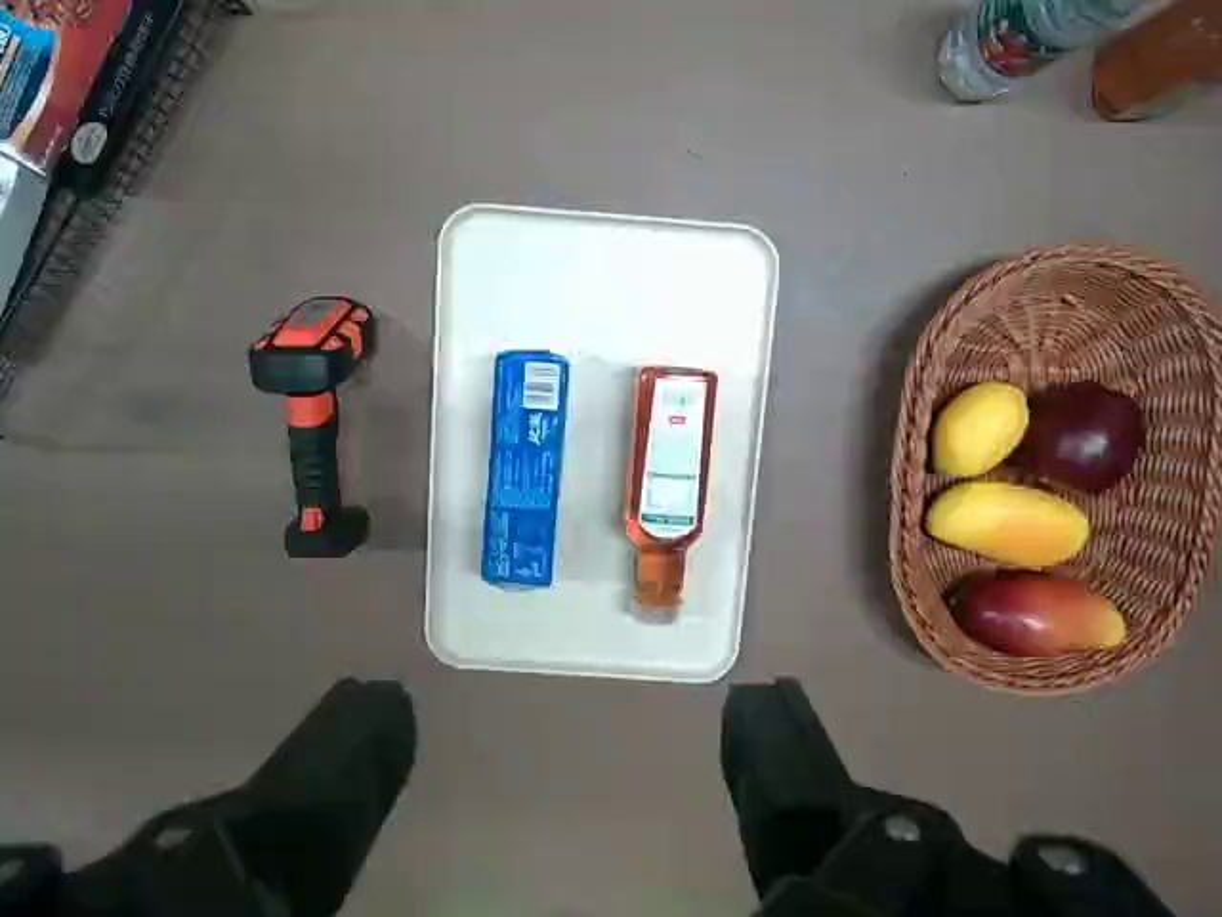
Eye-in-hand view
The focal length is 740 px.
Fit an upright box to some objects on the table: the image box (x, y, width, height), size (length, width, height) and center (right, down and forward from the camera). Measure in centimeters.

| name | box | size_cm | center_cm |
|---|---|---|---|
| orange black power drill | [248, 296, 128, 262] | [18.5, 6.5, 9.3] | [-21.4, -2.6, 55.0] |

